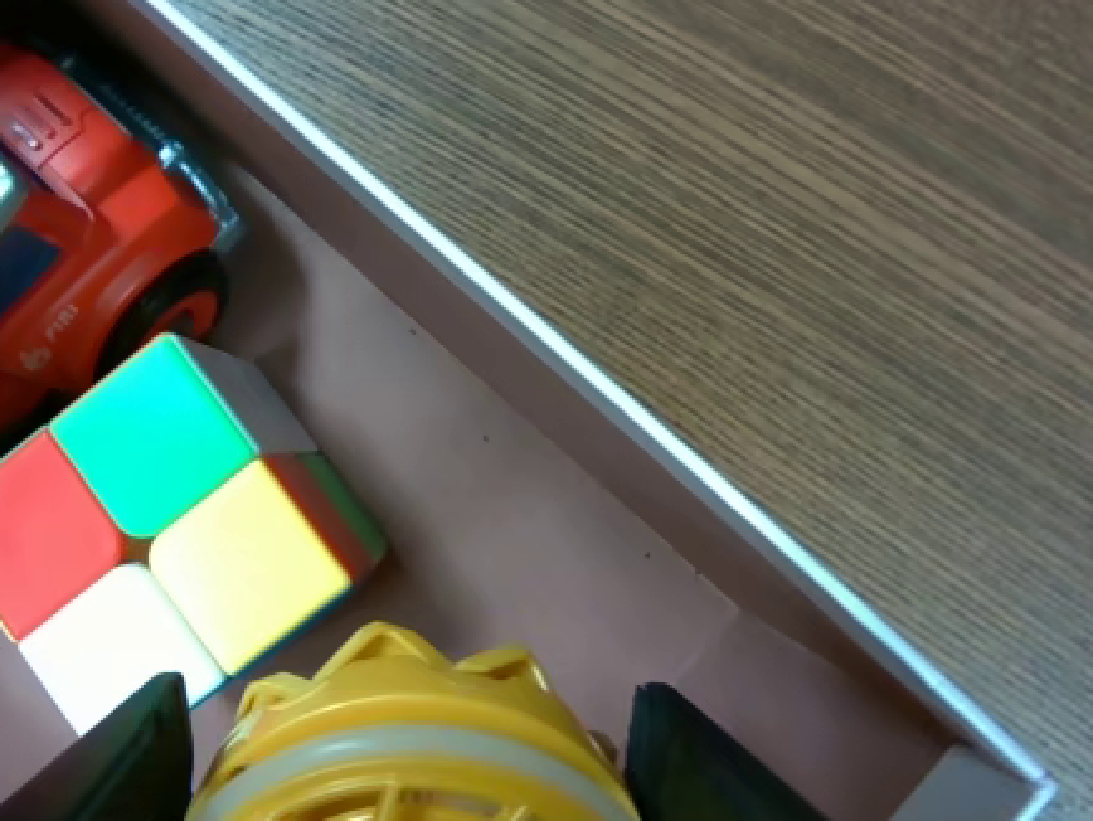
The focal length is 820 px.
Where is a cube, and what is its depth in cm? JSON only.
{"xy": [114, 640], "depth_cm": 12.4}
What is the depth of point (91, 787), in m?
0.07
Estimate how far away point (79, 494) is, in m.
0.12
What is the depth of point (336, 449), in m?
0.17
